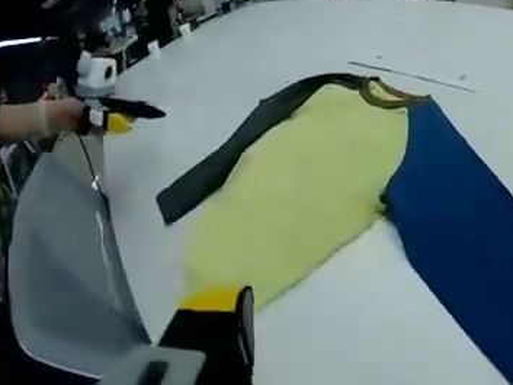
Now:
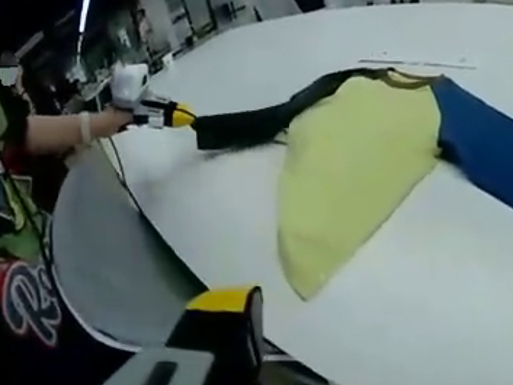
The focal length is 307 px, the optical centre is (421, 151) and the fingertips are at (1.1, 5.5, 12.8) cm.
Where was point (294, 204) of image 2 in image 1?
[209, 242]
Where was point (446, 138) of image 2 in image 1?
[394, 191]
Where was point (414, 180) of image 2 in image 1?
[340, 241]
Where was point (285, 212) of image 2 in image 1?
[197, 251]
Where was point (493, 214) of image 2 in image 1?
[415, 305]
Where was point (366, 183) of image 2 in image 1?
[288, 232]
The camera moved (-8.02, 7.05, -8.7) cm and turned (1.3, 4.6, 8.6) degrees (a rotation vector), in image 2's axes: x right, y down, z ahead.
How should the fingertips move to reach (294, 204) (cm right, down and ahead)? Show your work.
Same point in image 1: (209, 242)
Lens distortion: too large to triangulate
Depth ≈ 33.2 cm
Right of the camera ≈ -14.9 cm
Down from the camera ≈ 6.1 cm
Offset = (right, down, depth) − fingertips = (-14.9, 6.1, 33.2) − (1.1, 5.5, 12.8) = (-16.0, 0.6, 20.4) cm
Between the fingers? no
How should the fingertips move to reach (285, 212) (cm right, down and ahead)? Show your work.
Same point in image 1: (197, 251)
Lens distortion: too large to triangulate
Depth ≈ 32.1 cm
Right of the camera ≈ -15.6 cm
Down from the camera ≈ 7.0 cm
Offset = (right, down, depth) − fingertips = (-15.6, 7.0, 32.1) − (1.1, 5.5, 12.8) = (-16.7, 1.5, 19.3) cm
Between the fingers? no
